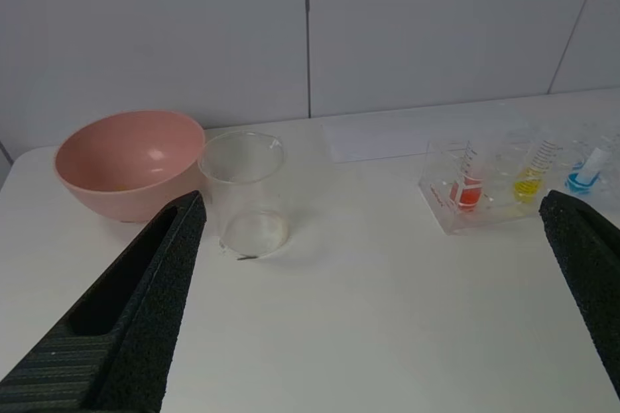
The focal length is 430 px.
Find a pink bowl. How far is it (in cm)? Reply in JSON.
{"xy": [125, 161], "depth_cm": 49.0}
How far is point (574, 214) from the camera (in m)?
0.104
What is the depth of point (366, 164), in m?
0.528
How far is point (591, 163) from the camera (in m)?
0.454
